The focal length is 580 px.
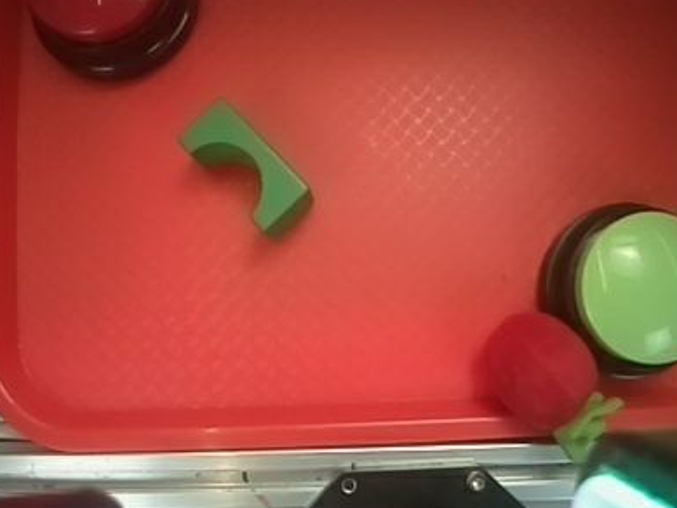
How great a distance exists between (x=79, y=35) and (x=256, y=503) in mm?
241

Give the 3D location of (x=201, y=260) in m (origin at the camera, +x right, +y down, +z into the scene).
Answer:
(-0.070, 0.003, 0.294)

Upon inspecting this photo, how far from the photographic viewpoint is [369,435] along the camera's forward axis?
0.263 meters

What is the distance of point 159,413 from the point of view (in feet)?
0.924

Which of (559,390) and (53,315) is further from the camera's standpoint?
(53,315)

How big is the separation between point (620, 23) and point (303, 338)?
0.238 metres

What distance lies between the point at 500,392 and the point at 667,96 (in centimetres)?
18.6

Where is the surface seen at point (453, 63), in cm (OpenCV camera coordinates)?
(6.0, -10.0, 30.7)

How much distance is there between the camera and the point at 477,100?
0.303 metres

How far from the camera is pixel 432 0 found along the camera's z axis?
0.312 meters

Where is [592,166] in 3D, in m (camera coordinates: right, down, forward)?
(0.132, -0.047, 0.297)

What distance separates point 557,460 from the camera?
262mm

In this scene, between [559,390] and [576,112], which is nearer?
[559,390]

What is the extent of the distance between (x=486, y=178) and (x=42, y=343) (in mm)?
242

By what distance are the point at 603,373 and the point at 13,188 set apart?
31.7 cm

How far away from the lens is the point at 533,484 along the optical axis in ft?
0.854

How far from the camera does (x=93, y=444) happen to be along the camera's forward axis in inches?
10.64

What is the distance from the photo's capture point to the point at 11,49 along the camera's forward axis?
0.308 meters

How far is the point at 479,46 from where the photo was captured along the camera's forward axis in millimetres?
308

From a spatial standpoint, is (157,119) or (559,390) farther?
(157,119)

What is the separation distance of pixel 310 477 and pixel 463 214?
0.495ft
